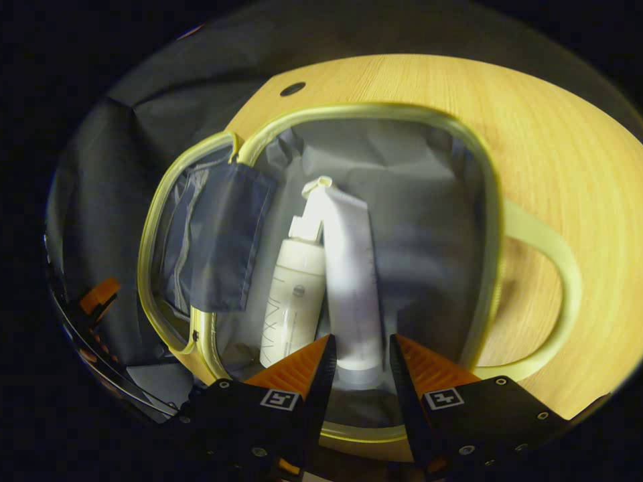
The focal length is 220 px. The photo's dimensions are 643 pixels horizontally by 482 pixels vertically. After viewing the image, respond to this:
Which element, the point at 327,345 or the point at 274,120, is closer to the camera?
the point at 327,345

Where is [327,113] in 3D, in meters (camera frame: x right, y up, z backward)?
(0.000, 0.146, -0.182)

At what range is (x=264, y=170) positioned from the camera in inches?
9.67

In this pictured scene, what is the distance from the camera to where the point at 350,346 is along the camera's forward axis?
142 mm

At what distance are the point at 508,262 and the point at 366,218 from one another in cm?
15.2

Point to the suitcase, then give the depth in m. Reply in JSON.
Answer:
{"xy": [329, 114], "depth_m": 0.182}

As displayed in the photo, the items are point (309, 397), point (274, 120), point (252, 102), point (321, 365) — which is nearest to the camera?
point (309, 397)

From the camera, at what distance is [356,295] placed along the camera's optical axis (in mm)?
155

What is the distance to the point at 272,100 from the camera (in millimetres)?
346

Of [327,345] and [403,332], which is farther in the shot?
[403,332]

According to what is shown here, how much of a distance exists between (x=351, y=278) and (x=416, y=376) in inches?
3.66

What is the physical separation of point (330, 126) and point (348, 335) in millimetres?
224

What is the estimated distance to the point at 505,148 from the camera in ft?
0.521

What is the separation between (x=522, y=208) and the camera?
0.146m

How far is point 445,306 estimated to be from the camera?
154mm

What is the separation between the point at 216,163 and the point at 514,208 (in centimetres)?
40.6

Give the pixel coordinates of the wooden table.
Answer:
(564, 167)

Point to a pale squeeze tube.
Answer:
(349, 268)

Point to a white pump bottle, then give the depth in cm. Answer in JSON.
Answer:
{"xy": [293, 294], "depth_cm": 17.1}

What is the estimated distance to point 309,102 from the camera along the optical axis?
0.299 m

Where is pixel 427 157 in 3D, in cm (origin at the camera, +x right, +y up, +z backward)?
(9.7, 9.2, -17.1)
